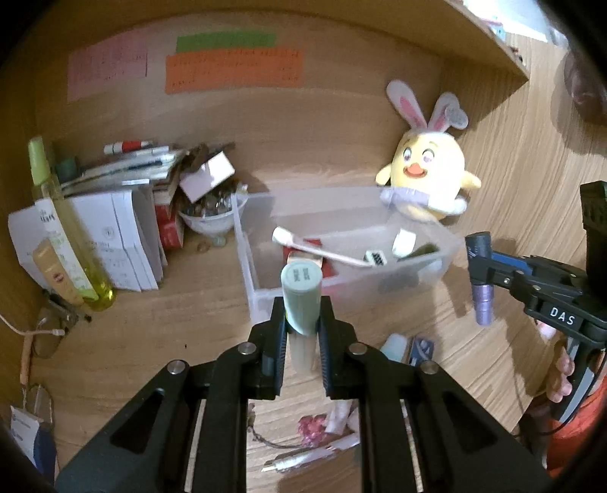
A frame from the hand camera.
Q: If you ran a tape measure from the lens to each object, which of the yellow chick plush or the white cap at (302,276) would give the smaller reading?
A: The white cap.
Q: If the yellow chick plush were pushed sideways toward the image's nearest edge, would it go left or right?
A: Right.
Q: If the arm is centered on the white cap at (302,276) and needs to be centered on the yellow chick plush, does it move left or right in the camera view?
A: Right.
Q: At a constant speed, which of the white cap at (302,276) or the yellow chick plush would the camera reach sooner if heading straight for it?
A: The white cap.
